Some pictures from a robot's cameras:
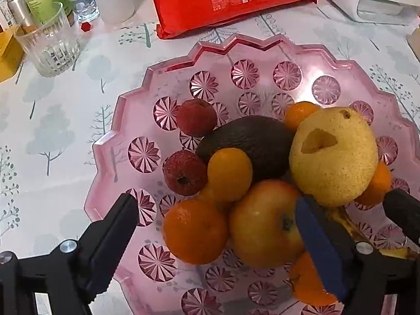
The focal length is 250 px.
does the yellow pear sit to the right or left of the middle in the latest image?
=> Right
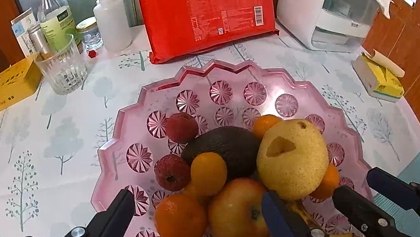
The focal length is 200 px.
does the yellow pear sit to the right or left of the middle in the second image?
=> Right
